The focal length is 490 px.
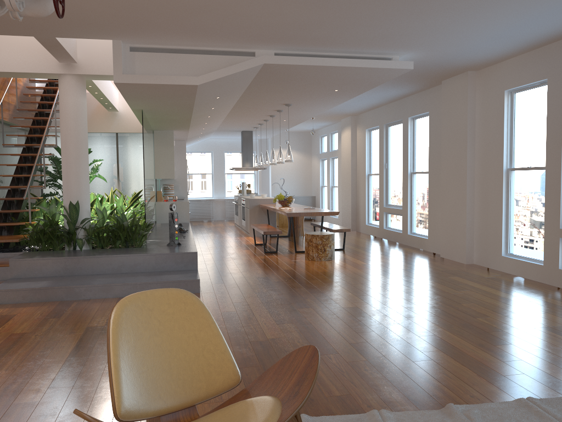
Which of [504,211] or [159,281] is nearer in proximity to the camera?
[159,281]

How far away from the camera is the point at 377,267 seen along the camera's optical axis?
22.2 ft

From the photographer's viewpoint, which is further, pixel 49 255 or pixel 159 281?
pixel 49 255

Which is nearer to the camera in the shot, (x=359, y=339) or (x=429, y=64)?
(x=359, y=339)

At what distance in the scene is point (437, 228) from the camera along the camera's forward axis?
792cm

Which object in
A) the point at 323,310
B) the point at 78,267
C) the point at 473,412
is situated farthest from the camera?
the point at 78,267

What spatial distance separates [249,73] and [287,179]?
9.47 m

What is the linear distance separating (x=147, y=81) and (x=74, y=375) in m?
3.21

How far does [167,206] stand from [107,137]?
2016mm

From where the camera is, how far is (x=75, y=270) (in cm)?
563

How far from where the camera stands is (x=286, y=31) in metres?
4.86

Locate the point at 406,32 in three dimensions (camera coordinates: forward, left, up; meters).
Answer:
(4.94, -1.27, 1.81)

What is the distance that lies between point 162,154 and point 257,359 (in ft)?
24.0

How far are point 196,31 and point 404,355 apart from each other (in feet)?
11.7

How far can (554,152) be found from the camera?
542 centimetres

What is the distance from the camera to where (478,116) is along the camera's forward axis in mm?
6761

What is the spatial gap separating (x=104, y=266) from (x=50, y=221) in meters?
1.16

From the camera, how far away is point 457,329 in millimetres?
3946

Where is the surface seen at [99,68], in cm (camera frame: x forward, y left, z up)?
(613, 229, 179)

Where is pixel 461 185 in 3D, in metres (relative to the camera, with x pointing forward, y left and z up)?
(6.99, -2.60, 0.37)

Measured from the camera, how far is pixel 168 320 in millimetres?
2142

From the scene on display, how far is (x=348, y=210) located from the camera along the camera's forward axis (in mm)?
11725

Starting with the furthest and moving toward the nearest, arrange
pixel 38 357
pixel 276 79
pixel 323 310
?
pixel 276 79 → pixel 323 310 → pixel 38 357
